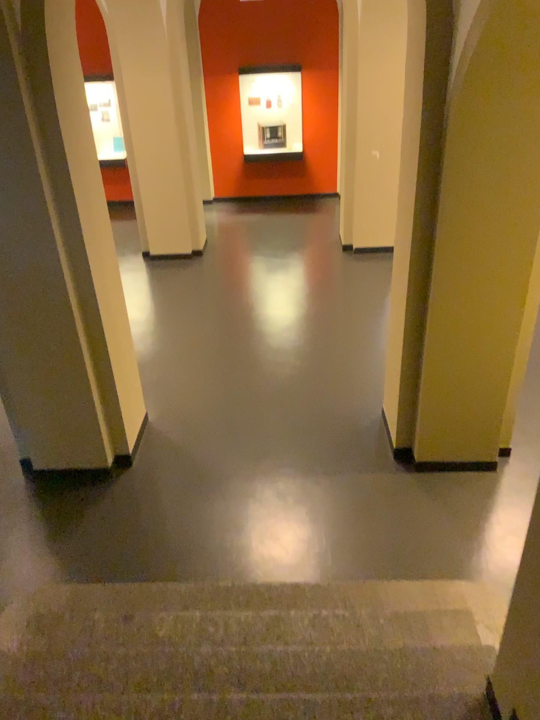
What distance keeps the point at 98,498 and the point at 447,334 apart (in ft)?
8.41

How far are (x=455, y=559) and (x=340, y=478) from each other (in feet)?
3.14

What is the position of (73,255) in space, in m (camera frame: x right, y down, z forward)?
(-1.15, -0.57, 3.54)

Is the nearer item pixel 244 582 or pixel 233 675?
pixel 233 675

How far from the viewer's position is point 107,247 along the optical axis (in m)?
3.93

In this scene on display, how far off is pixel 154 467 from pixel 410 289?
222 cm

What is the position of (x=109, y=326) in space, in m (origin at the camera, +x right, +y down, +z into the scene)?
(-1.06, -0.17, 4.00)

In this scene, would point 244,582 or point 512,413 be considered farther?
point 512,413

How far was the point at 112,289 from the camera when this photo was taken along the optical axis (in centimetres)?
405

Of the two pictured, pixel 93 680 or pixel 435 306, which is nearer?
pixel 93 680

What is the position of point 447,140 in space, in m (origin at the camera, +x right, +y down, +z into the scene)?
(0.90, -1.07, 3.03)

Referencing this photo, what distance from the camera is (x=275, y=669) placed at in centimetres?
253

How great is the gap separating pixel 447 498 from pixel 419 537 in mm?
418

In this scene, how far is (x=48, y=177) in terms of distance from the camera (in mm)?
3281

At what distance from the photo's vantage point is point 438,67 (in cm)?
302

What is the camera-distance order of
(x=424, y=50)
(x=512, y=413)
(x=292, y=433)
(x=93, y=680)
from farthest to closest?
(x=292, y=433) → (x=512, y=413) → (x=424, y=50) → (x=93, y=680)

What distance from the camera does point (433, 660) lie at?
255 cm

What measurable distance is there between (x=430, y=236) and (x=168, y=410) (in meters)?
2.59

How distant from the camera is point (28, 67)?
3031mm

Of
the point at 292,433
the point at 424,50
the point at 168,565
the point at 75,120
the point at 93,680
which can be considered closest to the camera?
the point at 93,680

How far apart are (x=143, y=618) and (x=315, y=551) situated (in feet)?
3.62

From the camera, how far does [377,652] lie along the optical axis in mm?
2623

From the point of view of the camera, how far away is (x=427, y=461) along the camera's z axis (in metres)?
4.11
